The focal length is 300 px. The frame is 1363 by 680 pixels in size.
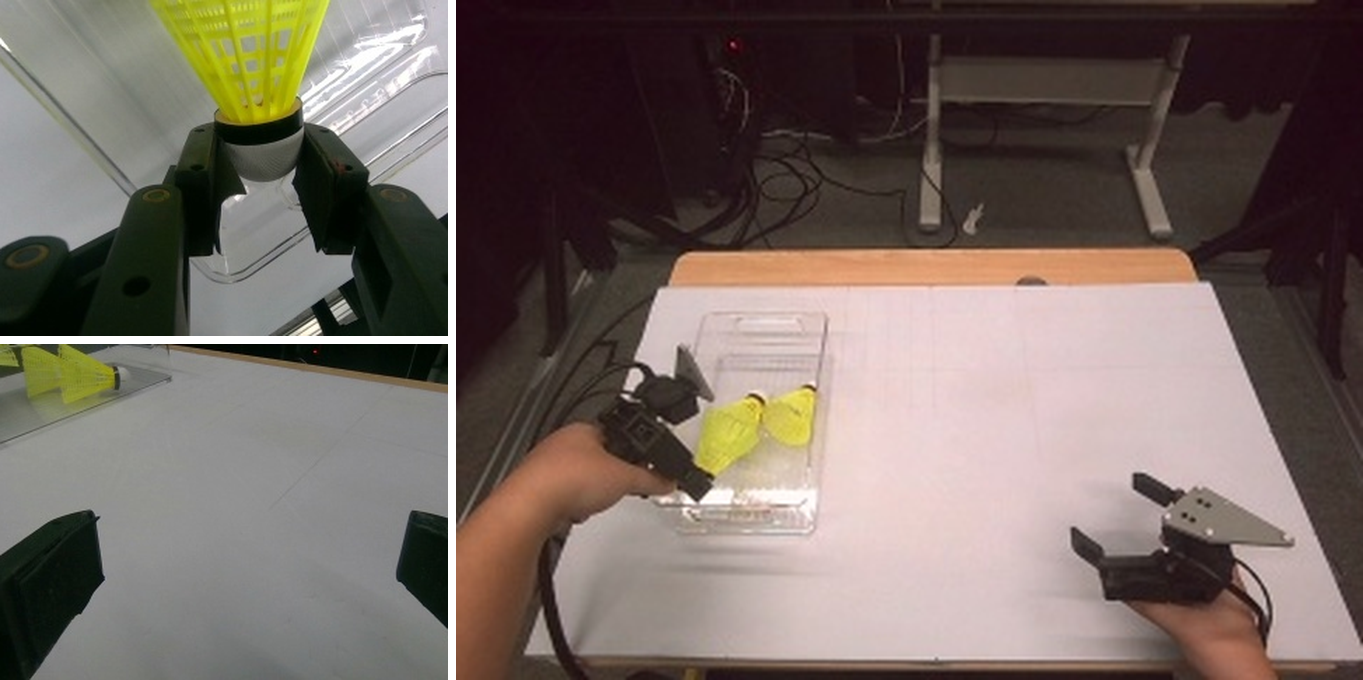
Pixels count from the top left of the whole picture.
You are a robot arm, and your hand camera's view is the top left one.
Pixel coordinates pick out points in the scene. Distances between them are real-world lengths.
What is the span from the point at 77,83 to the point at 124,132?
0.03 metres

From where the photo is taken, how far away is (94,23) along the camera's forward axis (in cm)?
13.9

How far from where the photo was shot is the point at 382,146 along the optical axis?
0.18 metres

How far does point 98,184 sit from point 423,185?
0.20m

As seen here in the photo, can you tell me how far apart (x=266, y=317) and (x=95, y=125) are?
16.6 centimetres

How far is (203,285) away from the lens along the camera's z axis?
0.635 feet

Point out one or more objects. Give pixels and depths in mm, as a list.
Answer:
- yellow shuttlecock (244,56): 80 mm

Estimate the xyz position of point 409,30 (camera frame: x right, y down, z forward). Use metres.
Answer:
(0.101, -0.075, 0.158)

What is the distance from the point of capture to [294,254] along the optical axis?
7.72 inches

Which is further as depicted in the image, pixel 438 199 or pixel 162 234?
pixel 438 199

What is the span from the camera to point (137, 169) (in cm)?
16.4

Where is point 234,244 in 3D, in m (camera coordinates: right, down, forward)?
(0.007, 0.047, 0.187)

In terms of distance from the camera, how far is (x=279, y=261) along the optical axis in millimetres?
196

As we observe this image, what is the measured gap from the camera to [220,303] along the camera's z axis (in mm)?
200

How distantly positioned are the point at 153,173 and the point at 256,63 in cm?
10.0

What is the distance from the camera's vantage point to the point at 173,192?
0.255 feet

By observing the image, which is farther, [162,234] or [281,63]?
[281,63]

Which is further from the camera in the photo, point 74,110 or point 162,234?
point 74,110
